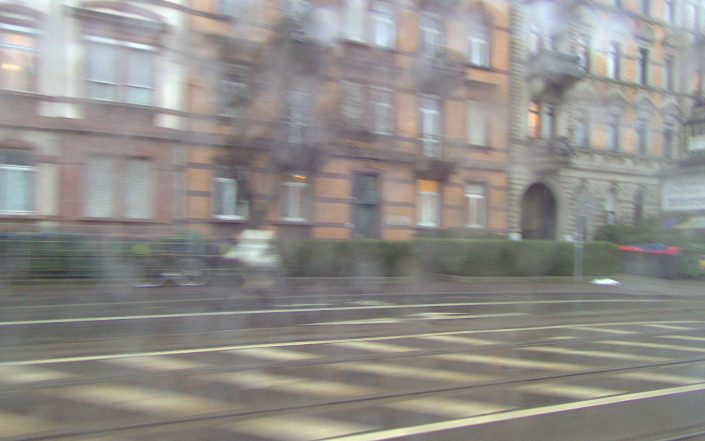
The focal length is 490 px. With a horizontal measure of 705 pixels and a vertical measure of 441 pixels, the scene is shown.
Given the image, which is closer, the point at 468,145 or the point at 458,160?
the point at 458,160

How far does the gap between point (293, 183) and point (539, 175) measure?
1262cm

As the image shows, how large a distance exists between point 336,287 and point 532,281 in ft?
27.3

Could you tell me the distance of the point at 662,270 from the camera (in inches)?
818

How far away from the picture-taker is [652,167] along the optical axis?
2810cm

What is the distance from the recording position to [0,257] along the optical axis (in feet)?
36.8

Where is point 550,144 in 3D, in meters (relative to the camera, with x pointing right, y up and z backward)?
(9.23, 3.38, -23.15)

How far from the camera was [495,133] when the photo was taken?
76.4 feet

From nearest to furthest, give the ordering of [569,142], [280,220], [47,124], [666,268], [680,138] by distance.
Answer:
[47,124] → [280,220] → [666,268] → [569,142] → [680,138]

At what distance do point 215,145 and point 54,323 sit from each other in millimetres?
8289

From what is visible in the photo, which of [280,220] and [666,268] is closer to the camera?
[280,220]

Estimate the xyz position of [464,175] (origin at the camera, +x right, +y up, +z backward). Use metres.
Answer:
(5.13, 1.99, -22.58)

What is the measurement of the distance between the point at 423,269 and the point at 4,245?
495 inches

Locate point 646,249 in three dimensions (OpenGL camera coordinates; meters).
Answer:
(12.52, -1.21, -21.25)

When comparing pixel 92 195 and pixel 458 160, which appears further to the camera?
pixel 458 160

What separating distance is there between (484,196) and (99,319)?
56.0 ft

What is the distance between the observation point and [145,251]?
41.5 feet

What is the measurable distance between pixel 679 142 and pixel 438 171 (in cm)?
1646

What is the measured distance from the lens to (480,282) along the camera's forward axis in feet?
53.1

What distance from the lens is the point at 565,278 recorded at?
55.7ft

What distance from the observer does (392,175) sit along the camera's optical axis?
20939 millimetres

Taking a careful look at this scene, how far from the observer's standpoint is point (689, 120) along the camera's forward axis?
1110 inches

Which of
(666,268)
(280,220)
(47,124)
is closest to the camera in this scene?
(47,124)
